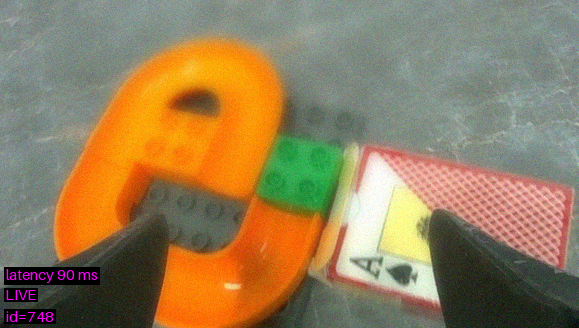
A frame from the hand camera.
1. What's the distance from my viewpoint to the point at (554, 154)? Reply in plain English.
The distance between the lens and the point at (554, 154) is 21.8 centimetres.
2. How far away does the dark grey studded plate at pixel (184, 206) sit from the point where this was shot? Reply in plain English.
Relative to the camera, the dark grey studded plate at pixel (184, 206) sits at a depth of 23.3 centimetres.
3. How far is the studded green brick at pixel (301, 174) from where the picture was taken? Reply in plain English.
The camera sees the studded green brick at pixel (301, 174) at a depth of 20.8 centimetres.
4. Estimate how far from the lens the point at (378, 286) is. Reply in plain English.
The distance between the lens and the point at (378, 286) is 18.7 centimetres.
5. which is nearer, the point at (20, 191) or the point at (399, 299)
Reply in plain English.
Weighing the point at (20, 191) against the point at (399, 299) for camera distance, the nearer is the point at (399, 299).
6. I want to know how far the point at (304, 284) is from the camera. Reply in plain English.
The point at (304, 284) lies at roughly 20.6 centimetres from the camera.
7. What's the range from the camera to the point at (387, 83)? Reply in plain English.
The picture puts the point at (387, 83) at a depth of 25.5 centimetres.
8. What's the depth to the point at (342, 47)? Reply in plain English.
The point at (342, 47) lies at roughly 27.3 centimetres from the camera.
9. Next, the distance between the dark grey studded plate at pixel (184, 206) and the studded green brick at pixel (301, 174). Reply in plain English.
The 3D distance between the dark grey studded plate at pixel (184, 206) and the studded green brick at pixel (301, 174) comes to 6.4 centimetres.
